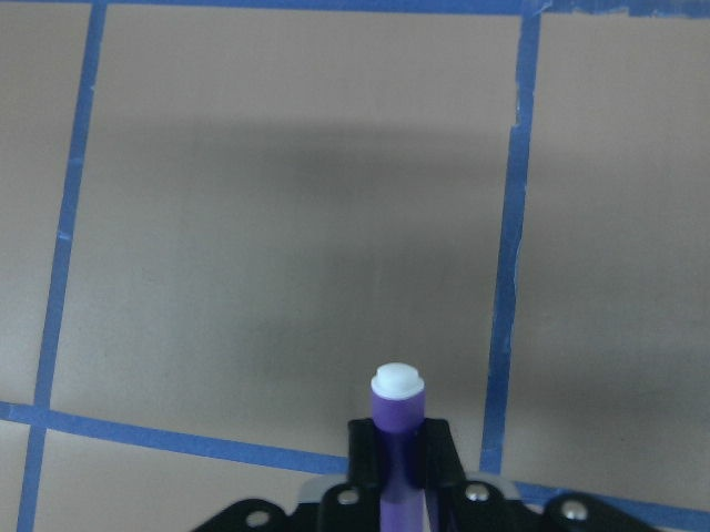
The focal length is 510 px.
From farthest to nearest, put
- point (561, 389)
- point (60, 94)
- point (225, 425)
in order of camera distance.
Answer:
point (60, 94) > point (225, 425) > point (561, 389)

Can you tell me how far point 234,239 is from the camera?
27.1cm

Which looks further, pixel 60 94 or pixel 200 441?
pixel 60 94

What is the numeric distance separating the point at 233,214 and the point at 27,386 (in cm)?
14.9

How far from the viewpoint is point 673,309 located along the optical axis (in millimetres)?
240

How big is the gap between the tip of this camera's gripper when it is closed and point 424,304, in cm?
10.5

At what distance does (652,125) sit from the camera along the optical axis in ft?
0.812

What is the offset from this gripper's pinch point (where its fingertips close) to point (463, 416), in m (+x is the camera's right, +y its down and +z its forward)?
(0.038, 0.015, 0.088)

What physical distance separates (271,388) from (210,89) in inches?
6.48

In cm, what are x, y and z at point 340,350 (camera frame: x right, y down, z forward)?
(-1.0, 4.3, 25.9)

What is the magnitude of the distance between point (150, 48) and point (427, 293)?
0.676 feet

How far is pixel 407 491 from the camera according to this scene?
0.148 meters

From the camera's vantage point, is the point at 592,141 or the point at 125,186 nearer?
the point at 592,141

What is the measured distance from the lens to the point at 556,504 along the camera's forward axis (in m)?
0.108

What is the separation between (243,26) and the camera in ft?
0.922

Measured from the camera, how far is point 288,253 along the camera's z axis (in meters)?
0.267

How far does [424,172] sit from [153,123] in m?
0.152

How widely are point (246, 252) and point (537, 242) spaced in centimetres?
14.7

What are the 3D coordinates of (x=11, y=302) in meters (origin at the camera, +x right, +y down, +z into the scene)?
(-0.195, 0.021, 0.286)

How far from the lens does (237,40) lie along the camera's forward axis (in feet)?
0.921

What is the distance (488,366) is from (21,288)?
0.842 feet

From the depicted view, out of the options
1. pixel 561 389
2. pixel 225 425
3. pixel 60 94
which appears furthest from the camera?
pixel 60 94

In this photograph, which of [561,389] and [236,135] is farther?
[236,135]

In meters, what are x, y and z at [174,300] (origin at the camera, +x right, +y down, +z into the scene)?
(-0.098, 0.019, 0.273)

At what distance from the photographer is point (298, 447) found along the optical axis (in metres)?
0.258

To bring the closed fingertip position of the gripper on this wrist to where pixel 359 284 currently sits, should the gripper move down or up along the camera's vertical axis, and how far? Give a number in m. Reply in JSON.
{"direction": "up", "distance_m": 0.049}

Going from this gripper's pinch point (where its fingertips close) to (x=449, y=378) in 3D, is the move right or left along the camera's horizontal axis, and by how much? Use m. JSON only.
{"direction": "right", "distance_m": 0.032}
